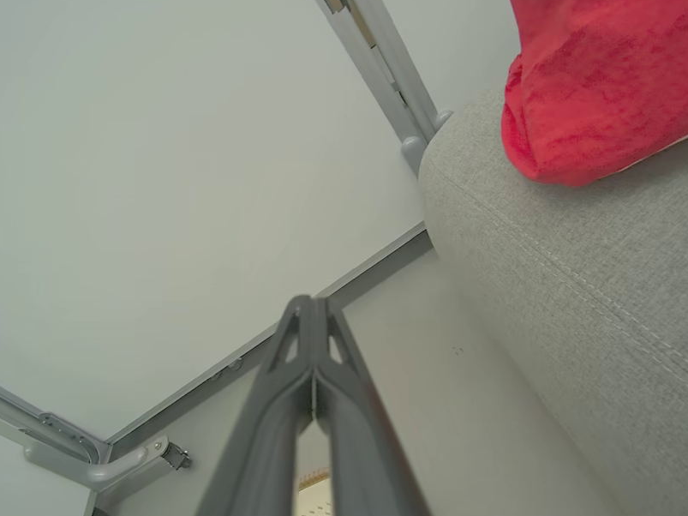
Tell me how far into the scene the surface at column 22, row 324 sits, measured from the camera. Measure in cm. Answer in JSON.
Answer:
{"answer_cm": 75.6}
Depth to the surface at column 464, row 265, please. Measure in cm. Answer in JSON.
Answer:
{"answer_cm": 41.0}
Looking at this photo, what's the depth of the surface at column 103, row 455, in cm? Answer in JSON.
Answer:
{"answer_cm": 92.2}
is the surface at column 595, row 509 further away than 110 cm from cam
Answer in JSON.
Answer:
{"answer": false}
